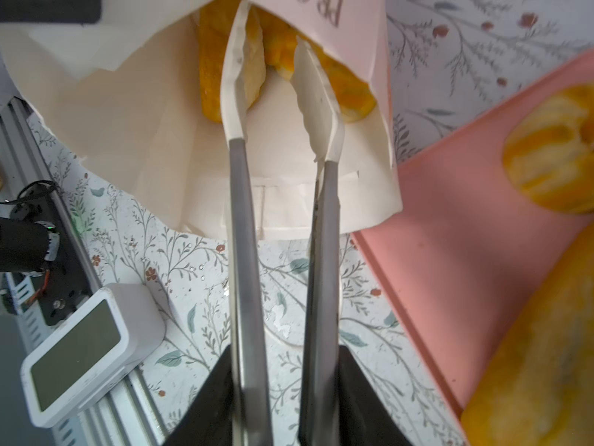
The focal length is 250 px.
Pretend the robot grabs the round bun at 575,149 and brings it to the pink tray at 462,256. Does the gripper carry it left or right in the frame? left
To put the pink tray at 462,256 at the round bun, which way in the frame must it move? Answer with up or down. up
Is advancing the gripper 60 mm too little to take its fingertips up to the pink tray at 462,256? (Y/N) Y
